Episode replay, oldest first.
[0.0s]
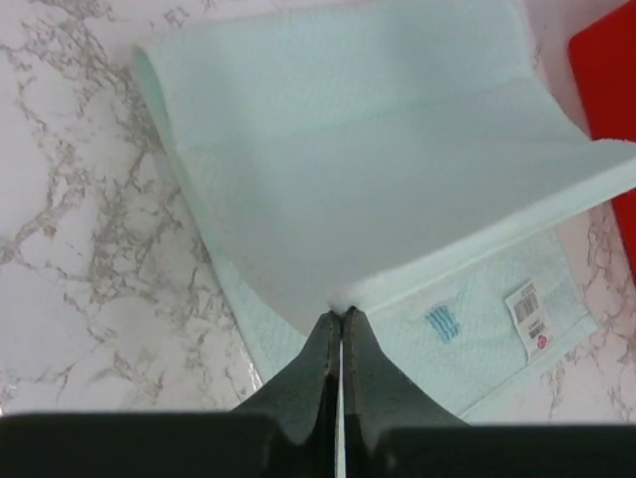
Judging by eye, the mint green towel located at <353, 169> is 10.0 inches from the camera.
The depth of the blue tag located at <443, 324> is 11.8 inches.
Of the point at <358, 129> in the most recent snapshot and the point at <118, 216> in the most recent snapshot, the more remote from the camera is the point at <358, 129> in the most recent snapshot.
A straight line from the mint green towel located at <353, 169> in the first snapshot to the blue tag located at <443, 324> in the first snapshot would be 4.4 inches long.
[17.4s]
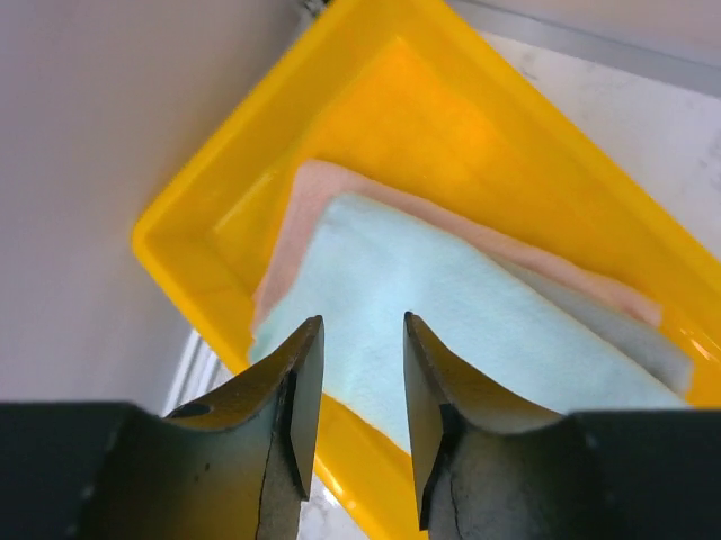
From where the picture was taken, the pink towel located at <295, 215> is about 12.1 inches away.
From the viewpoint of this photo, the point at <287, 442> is 3.1 inches away.
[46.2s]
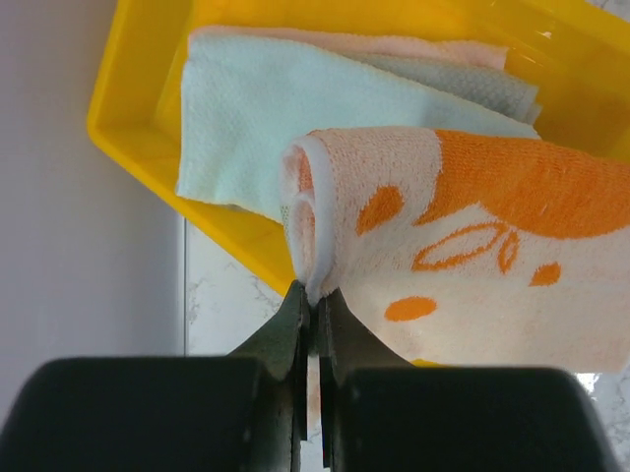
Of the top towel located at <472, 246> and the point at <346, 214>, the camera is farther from the top towel located at <472, 246>.
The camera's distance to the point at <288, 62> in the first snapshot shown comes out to 10.6 inches.
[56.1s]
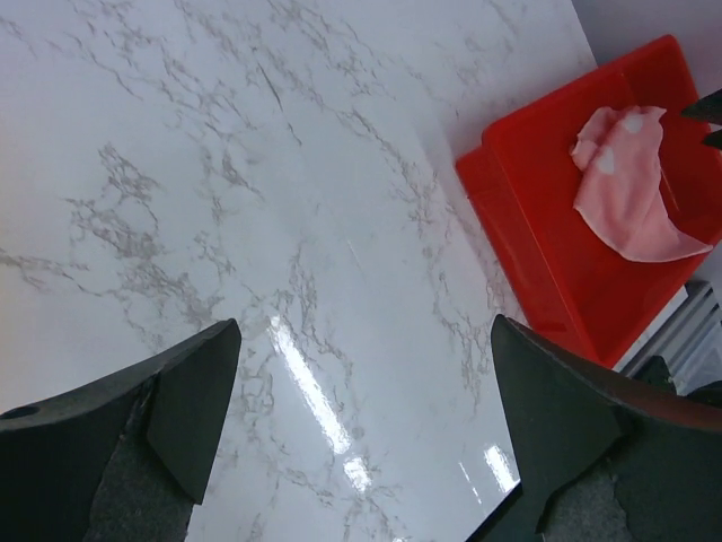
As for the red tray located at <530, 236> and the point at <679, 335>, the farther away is the point at <679, 335>.
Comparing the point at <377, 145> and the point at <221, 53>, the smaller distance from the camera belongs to the point at <221, 53>.
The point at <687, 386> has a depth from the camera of 26.6 inches.
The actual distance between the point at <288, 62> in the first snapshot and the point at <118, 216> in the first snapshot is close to 4.5 inches.
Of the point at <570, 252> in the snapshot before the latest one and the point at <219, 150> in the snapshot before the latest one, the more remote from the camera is the point at <219, 150> in the snapshot before the latest one.
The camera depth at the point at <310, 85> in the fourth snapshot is 16.9 inches.
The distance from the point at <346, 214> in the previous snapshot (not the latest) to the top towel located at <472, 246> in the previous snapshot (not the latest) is 2.4 inches.
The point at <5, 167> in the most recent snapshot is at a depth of 12.1 inches.
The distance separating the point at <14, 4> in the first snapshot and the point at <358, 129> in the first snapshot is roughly 6.5 inches.
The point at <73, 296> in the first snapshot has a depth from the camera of 8.9 inches.
